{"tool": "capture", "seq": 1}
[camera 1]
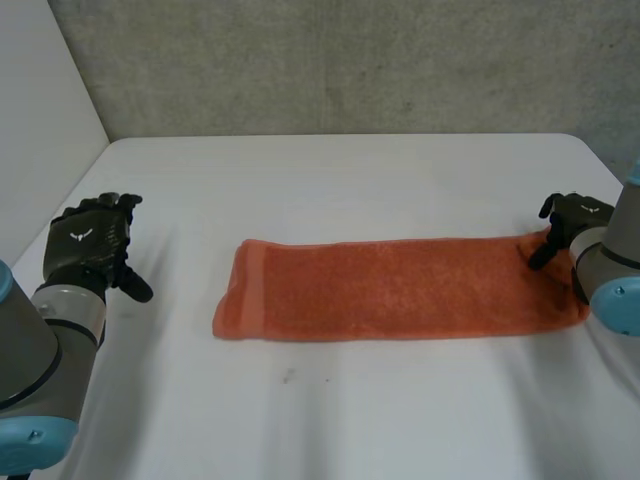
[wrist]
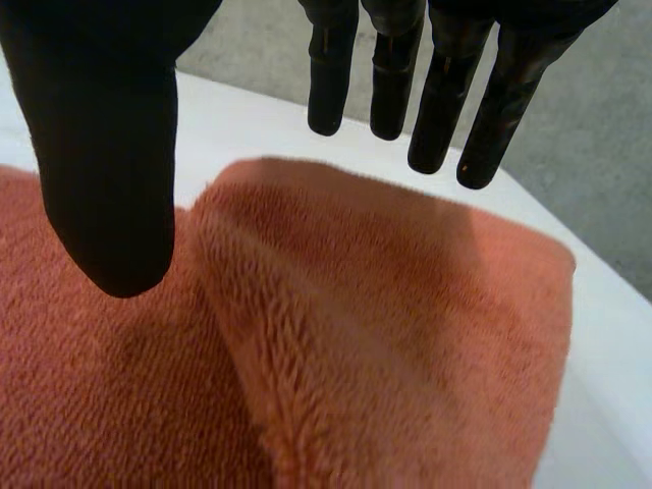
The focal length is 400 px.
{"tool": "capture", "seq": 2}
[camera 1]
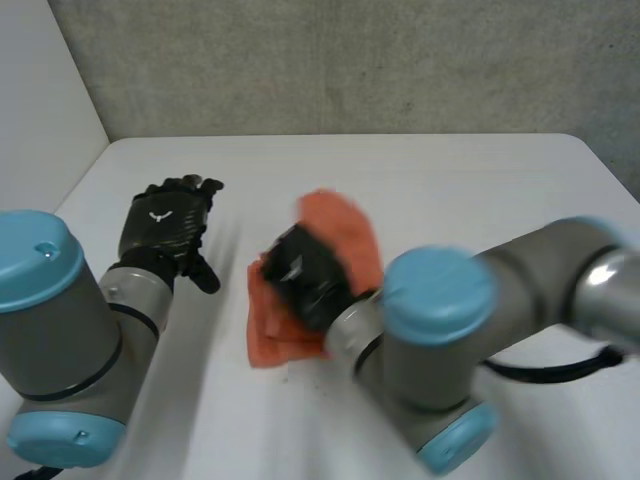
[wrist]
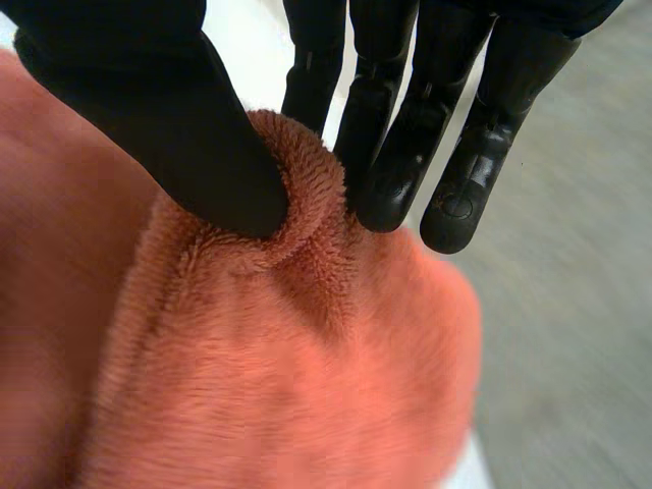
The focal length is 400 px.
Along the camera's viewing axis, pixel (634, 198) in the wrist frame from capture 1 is 63 cm out.
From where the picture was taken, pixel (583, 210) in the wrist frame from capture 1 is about 64 cm away.
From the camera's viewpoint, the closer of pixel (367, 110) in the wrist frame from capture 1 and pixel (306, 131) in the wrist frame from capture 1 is pixel (306, 131) in the wrist frame from capture 1.
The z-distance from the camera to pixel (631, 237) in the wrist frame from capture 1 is 67 cm.
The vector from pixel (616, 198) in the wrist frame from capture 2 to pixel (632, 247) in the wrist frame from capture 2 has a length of 8 cm.
